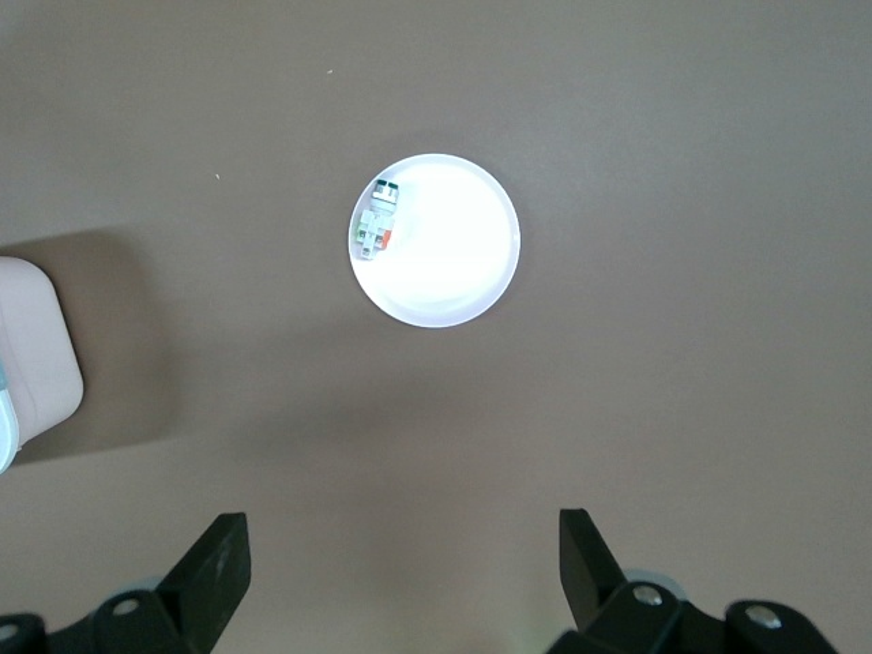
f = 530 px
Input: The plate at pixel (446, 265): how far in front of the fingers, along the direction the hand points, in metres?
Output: 0.433 metres
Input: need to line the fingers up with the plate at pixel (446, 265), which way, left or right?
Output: right
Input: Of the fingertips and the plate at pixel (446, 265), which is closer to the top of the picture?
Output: the plate at pixel (446, 265)
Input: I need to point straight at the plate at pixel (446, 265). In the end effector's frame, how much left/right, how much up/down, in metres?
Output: 0.022 metres to the right / 0.081 metres up
